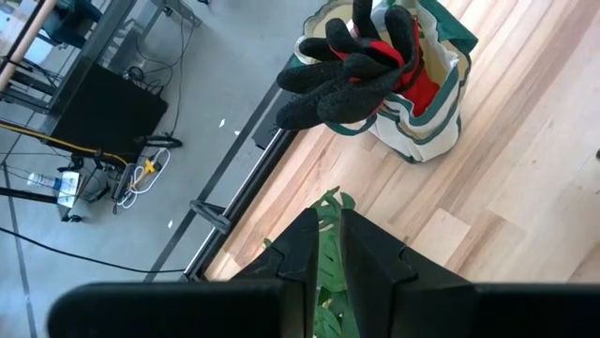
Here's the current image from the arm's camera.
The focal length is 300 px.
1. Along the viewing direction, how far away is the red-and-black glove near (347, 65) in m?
That's 0.27m.
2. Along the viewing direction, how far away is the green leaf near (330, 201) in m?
That's 0.35m.
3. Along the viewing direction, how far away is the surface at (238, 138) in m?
That's 1.82m.
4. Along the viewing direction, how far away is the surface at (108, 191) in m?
That's 2.36m.
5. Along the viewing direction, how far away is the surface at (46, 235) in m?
That's 2.69m.
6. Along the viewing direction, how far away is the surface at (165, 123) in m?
That's 2.27m.
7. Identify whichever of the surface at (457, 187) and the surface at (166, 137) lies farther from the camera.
the surface at (166, 137)
